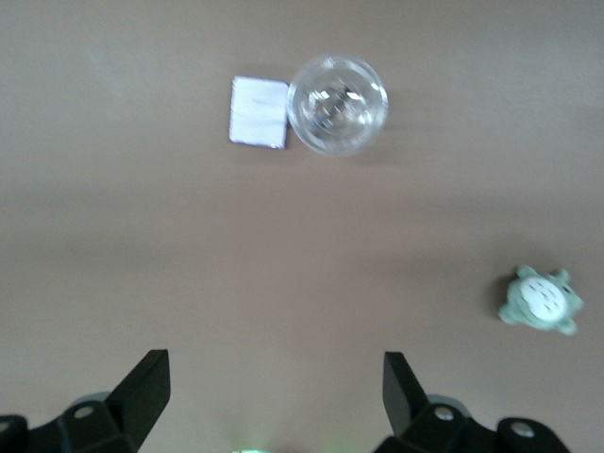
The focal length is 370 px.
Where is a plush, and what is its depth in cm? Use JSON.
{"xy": [542, 301], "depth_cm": 50.7}
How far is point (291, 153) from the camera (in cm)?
52.4
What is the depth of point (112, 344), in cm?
61.5
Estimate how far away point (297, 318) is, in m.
0.593
